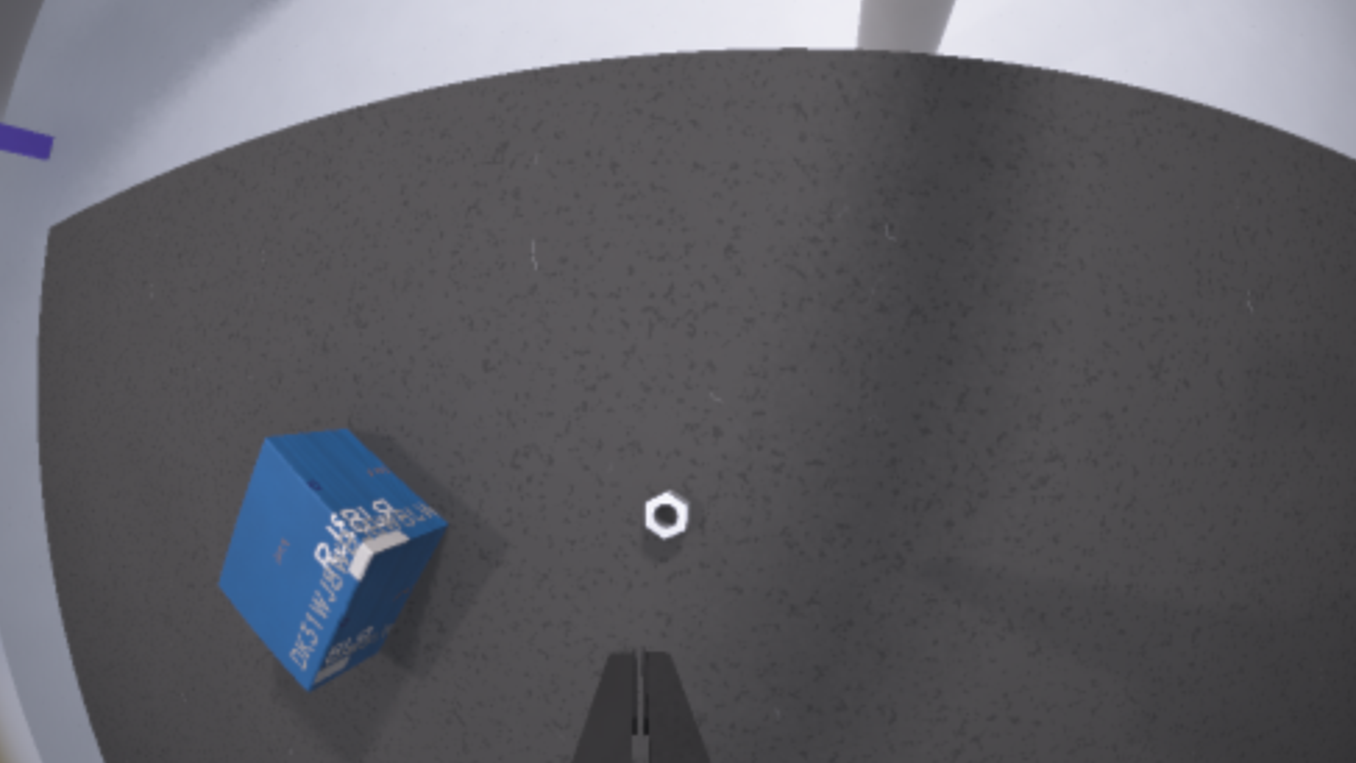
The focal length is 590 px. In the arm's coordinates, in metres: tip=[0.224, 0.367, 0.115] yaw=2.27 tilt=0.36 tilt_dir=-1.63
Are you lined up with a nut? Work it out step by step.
Nut: pixel (658, 522)
Where the gripper would land: (712, 535)
Gap right in the picture ≈ -0.017 m
Gap up in the picture ≈ 0.004 m
Picture right, in the arm's axes = (cos(yaw), sin(yaw)) = (cos(2.27), sin(2.27)) = (-0.644, 0.765)
Picture up, in the arm's axes = (-sin(yaw), cos(yaw)) = (-0.765, -0.644)
Move = gap right × picture right + gap up × picture up = -0.017 × (-0.644, 0.765) + 0.004 × (-0.765, -0.644) = (0.008, -0.016) m
New position = tip + move = (0.224, 0.367) + (0.008, -0.016) = (0.232, 0.351) m
Distance to move = √(0.008² + (-0.016)²) = 0.018 m
Lined up (within 0.02 m)? 0.018 < 0.02, so yes
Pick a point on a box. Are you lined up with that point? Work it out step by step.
Box: pixel (327, 552)
Where the gripper would land: (712, 535)
Gap right in the picture ≈ -0.119 m
Gap up in the picture ≈ -0.005 m
Picture right, in the arm's axes = (cos(yaw), sin(yaw)) = (cos(2.27), sin(2.27)) = (-0.644, 0.765)
Picture up, in the arm's axes = (-sin(yaw), cos(yaw)) = (-0.765, -0.644)
Move = gap right × picture right + gap up × picture up = -0.119 × (-0.644, 0.765) + (-0.005) × (-0.765, -0.644) = (0.080, -0.088) m
New position = tip + move = (0.224, 0.367) + (0.080, -0.088) = (0.304, 0.279) m
Distance to move = √(0.080² + (-0.088)²) = 0.119 m
Lined up (within 0.02 m)? 0.119 ≥ 0.02, so no
